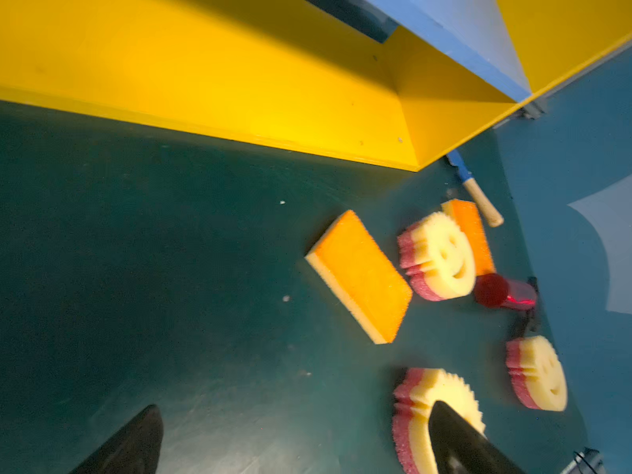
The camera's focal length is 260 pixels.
[request] Is the orange sponge at pixel <346, 257> nearer the camera than the wooden handle, or is it the reverse?
[reply] the orange sponge
[request] Roughly how long would you say the orange sponge at pixel <346, 257> is?
[reply] 4.6 in
[request] what's the real distance the wooden handle at pixel <488, 211> to the orange sponge at pixel <346, 257>
[reply] 13.8 in
